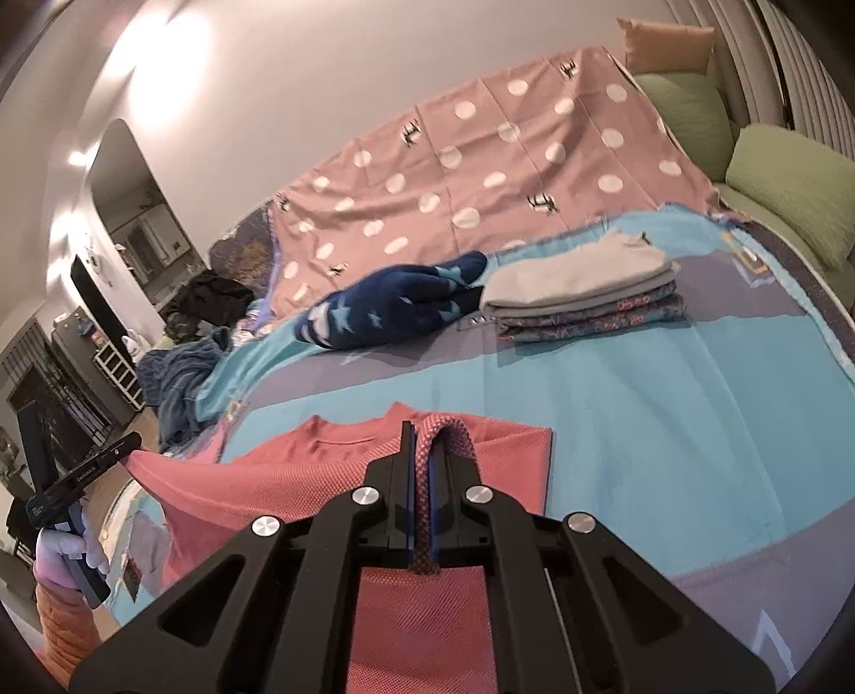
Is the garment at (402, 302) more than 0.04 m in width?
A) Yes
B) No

A

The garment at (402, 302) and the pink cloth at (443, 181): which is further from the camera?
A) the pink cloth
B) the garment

A

